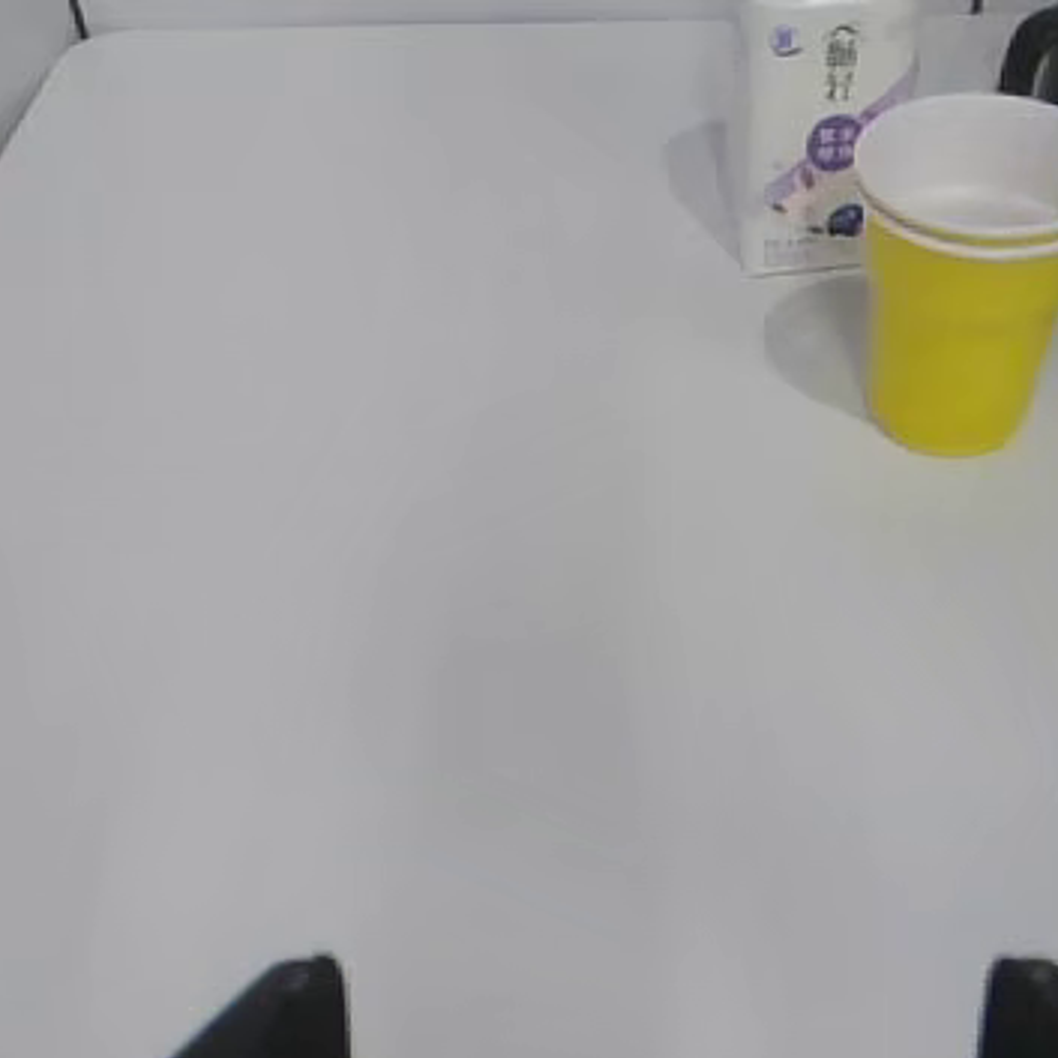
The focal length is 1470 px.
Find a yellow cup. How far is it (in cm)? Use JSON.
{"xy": [990, 193], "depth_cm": 43.1}
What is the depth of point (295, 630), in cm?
40.2
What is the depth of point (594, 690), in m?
0.384
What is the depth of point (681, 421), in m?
0.460
